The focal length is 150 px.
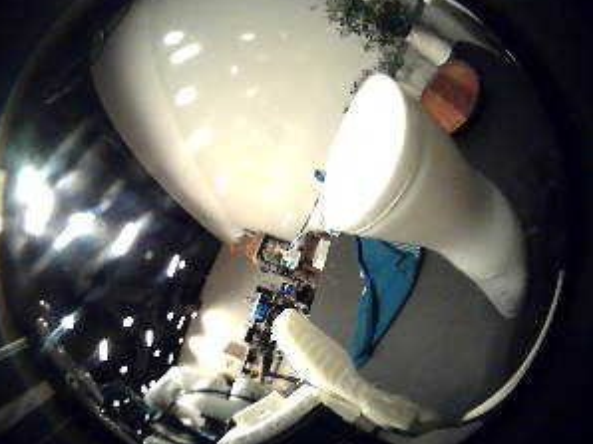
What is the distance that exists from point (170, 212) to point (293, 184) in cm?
360.1

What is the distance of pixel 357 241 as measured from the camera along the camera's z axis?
434 millimetres

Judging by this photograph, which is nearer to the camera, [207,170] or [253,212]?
[207,170]

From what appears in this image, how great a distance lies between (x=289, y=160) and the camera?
3.444ft

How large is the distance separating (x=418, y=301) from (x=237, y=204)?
82.97 inches

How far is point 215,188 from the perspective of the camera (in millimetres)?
1782

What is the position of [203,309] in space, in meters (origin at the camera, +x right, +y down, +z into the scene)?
(-3.640, 3.486, 4.781)

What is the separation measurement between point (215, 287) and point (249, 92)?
21.153 ft

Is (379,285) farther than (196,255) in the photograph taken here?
No

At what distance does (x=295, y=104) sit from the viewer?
0.663 meters

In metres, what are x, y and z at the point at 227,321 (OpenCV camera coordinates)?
(-2.573, 3.781, 4.692)

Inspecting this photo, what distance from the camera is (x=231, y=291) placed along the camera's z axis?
5.259 metres

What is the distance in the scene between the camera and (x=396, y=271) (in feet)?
0.944

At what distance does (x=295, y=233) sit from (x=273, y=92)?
5.906 ft

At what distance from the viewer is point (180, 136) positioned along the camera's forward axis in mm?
1101

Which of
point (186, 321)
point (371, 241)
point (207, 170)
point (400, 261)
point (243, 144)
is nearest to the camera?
point (400, 261)

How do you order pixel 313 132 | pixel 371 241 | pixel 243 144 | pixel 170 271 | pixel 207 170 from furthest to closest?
pixel 170 271
pixel 207 170
pixel 243 144
pixel 313 132
pixel 371 241

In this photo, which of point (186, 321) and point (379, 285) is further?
point (186, 321)

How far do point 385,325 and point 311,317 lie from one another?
0.570 m

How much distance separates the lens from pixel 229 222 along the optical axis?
9.263ft

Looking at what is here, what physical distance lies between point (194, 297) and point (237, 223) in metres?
4.486

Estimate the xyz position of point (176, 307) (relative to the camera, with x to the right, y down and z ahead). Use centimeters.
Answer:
(-400.3, 288.2, 365.4)

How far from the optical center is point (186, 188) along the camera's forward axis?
2113mm
